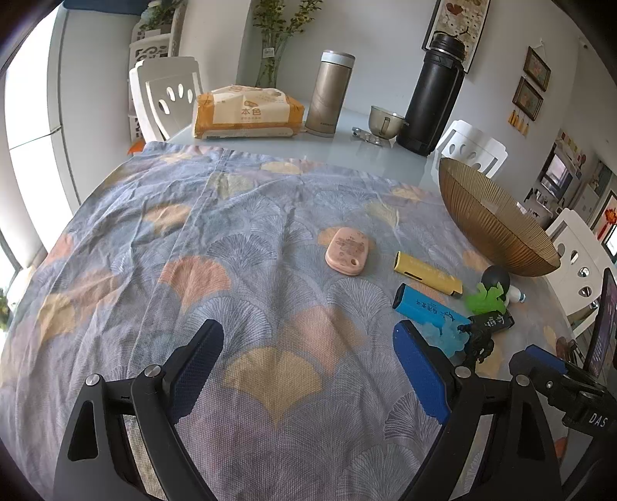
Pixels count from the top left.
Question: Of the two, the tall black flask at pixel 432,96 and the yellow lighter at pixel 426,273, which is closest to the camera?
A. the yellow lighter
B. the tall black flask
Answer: A

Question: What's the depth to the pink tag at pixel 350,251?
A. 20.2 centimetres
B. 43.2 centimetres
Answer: A

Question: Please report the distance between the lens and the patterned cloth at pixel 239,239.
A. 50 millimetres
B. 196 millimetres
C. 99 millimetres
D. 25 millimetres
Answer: B

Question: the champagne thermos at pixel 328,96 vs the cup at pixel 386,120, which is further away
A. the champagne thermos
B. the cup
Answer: B

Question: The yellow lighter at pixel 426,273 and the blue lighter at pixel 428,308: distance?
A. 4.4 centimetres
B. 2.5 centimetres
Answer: A

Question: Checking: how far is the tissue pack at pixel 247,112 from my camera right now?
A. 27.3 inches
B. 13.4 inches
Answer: B

